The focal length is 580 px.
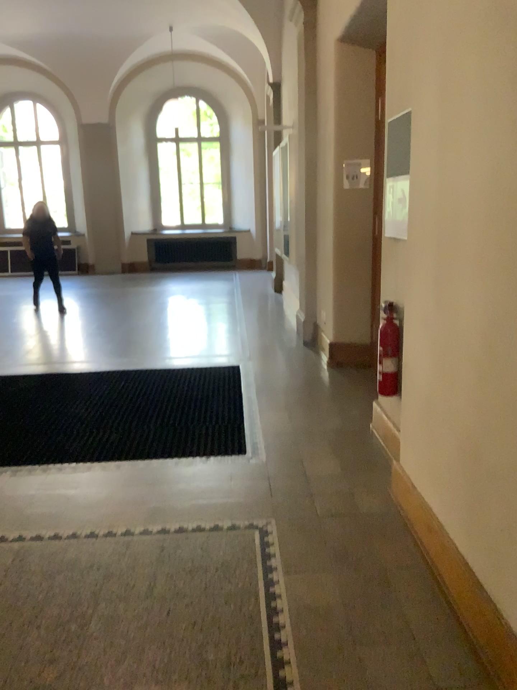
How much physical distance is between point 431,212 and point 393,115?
1037 mm

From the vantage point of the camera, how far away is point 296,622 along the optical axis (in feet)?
6.48

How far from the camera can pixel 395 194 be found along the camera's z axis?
2.95 metres

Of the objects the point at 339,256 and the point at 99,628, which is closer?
the point at 99,628

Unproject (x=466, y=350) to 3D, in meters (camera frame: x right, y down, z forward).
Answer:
(0.69, 0.04, 1.90)

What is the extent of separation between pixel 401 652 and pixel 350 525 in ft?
2.46

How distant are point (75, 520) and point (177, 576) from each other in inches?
26.6

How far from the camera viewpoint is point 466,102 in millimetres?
1801

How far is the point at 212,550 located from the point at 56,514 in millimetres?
809

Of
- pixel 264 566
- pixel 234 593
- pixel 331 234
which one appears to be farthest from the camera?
pixel 331 234

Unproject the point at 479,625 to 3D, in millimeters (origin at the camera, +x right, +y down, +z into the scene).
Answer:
(680, 881, 1764)

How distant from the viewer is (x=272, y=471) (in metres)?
3.09

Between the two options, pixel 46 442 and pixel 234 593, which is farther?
pixel 46 442

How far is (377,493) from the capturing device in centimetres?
284

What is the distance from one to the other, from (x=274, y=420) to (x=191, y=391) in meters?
0.87

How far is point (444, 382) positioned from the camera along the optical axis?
2.11m

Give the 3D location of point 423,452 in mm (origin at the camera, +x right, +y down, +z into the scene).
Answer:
(688, 480, 2396)

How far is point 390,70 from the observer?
3.14 meters

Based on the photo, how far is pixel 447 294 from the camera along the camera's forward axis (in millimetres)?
2043

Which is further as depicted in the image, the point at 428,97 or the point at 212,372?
the point at 212,372

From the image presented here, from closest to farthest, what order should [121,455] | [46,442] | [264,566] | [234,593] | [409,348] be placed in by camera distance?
[234,593], [264,566], [409,348], [121,455], [46,442]

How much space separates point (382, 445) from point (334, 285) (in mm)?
1860

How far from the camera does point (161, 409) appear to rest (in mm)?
4023
